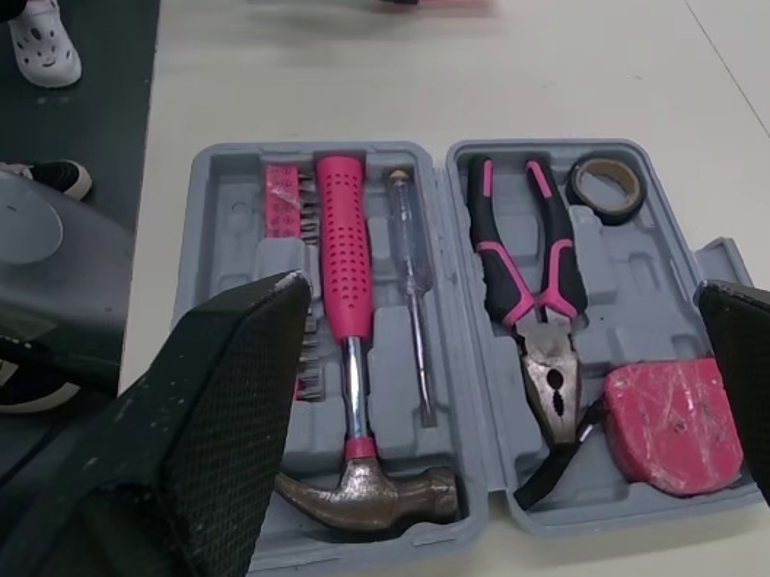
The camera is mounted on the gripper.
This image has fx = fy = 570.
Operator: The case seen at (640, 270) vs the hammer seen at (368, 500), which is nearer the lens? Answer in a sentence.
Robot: In the comparison between the case seen at (640, 270) and the hammer seen at (368, 500), the closer to the camera is the hammer.
